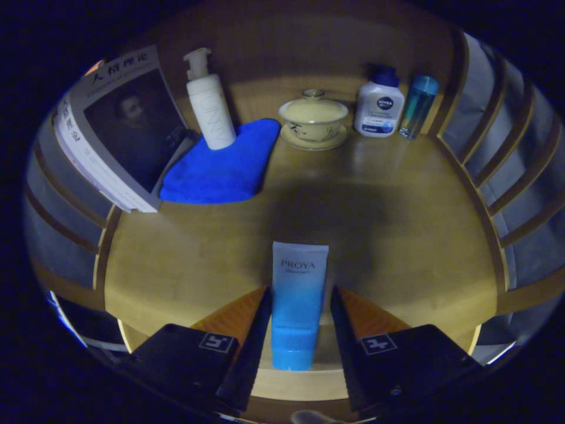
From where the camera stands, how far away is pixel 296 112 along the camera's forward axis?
18.0cm

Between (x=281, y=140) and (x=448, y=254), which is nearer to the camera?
(x=448, y=254)

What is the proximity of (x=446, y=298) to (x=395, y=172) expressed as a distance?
17.2 centimetres

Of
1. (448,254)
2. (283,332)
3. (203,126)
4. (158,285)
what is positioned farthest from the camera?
(203,126)

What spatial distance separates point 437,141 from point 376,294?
27.9cm

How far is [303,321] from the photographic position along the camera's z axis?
105 millimetres

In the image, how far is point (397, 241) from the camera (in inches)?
5.80

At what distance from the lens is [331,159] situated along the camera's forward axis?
0.216 metres

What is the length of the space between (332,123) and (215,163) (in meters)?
0.148

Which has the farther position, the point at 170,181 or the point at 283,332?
the point at 170,181

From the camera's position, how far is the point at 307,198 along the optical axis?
7.41 inches

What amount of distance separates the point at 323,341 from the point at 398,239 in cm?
12.2

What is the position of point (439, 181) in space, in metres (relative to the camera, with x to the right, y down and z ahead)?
(0.196, -0.047, 0.176)

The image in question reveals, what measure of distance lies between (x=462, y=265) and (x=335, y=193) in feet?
0.543

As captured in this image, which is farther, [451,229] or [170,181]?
[170,181]

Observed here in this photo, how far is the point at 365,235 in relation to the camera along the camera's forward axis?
15.7 cm

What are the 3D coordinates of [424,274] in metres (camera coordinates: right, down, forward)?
(0.123, 0.065, 0.124)

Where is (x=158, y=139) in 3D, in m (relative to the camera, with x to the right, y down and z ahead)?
(-0.183, -0.118, 0.208)

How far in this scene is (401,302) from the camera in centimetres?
11.6

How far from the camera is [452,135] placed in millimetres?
167

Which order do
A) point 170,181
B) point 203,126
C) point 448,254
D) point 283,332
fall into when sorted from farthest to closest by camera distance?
point 203,126 → point 170,181 → point 448,254 → point 283,332

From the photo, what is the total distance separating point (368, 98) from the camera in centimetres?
17.3

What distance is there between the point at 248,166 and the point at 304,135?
0.254 feet
